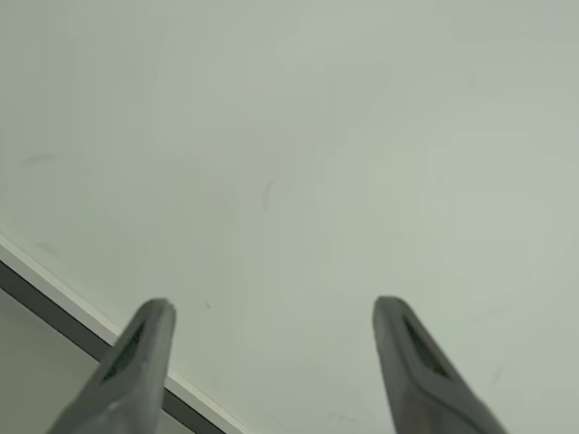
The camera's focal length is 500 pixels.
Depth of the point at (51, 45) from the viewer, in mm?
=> 525 mm
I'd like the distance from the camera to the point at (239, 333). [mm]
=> 686 mm
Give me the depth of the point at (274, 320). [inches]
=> 26.6 in
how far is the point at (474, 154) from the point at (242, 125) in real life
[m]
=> 0.261 m
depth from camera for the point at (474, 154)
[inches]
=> 22.7 in
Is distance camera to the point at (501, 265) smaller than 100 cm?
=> Yes
